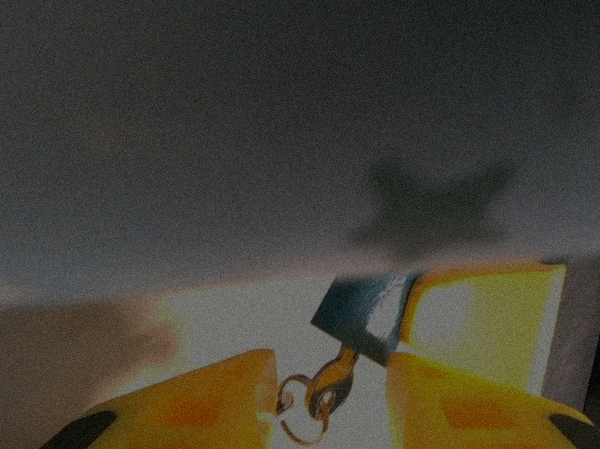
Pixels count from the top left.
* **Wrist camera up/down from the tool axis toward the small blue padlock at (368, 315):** Up.
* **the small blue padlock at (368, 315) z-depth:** 8.6 centimeters.
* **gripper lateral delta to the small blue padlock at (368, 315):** Right: 0.7 centimeters.
